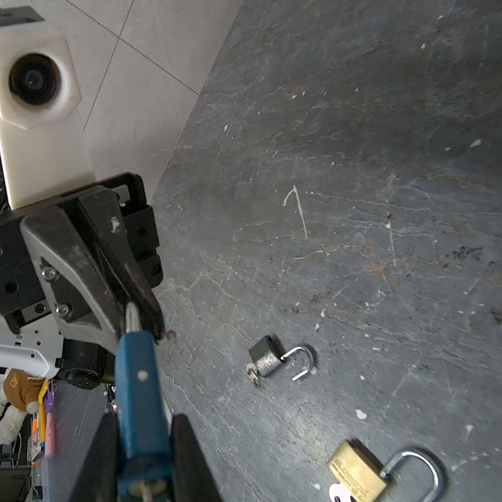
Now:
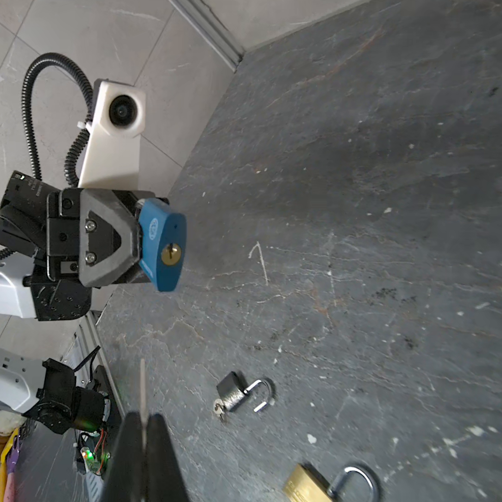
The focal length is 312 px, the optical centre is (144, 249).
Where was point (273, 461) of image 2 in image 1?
[315, 432]
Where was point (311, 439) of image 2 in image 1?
[360, 414]
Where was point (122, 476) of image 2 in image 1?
on the gripper
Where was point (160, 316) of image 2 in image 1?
[183, 269]
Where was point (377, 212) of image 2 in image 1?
[460, 146]
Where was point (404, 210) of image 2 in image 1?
[501, 143]
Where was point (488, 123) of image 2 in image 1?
out of view
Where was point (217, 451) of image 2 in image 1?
[251, 415]
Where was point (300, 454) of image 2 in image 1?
[347, 429]
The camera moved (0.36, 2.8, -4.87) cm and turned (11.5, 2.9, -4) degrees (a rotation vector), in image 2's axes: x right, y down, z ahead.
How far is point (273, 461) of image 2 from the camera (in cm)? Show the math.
In image 1: (315, 432)
Lens distortion: small, but non-square pixels can throw off triangulation
Estimated depth ≈ 29.9 cm
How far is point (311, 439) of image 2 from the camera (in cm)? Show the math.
In image 1: (360, 414)
Lens distortion: small, but non-square pixels can throw off triangulation
Estimated depth ≈ 28.0 cm
